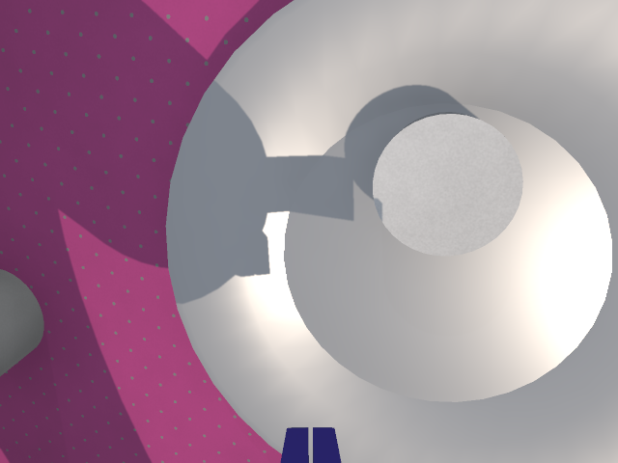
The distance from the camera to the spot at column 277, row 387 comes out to 187 millimetres.
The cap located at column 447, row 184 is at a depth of 135 millimetres.
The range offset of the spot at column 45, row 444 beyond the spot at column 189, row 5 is 87 millimetres.
